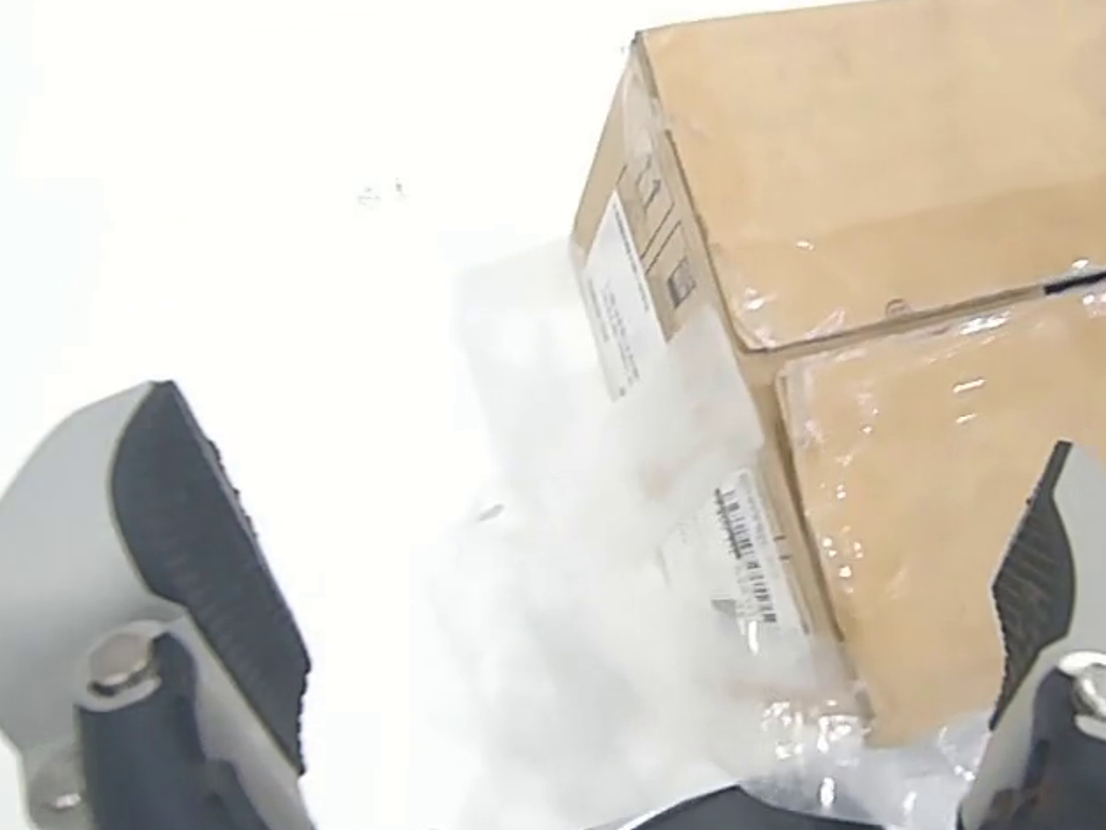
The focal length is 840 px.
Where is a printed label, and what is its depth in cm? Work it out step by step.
Location: (619, 303)
Endpoints: (601, 222), (640, 379)
Apparent span = sqrt((640 - 601)^2 + (379 - 222)^2) = 162 px
True span: about 7.0 cm
Distance = focal length * true span / apparent span = 840 * 7.0 / 162 = 36.3 cm
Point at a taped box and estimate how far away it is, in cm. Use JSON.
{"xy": [939, 225], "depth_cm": 29.0}
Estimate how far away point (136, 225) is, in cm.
38.7
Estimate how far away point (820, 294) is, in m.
0.272
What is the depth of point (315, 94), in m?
0.420
